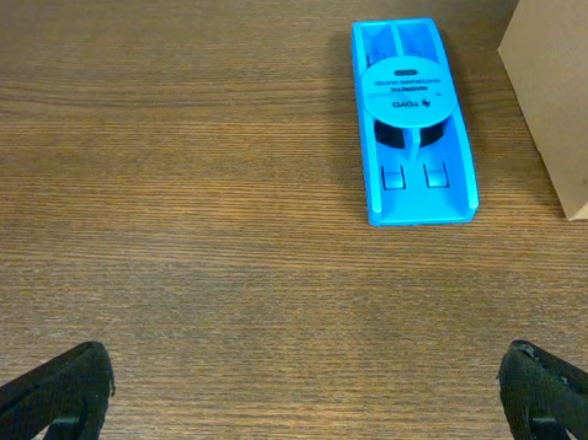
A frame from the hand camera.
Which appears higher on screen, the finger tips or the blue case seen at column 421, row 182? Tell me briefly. In the photo, the blue case seen at column 421, row 182 appears higher than the finger tips.
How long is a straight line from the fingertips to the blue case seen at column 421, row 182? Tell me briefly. About 135mm straight-line.
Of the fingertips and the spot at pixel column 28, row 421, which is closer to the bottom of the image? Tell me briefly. The spot at pixel column 28, row 421 is nearer the bottom of the image than the fingertips.
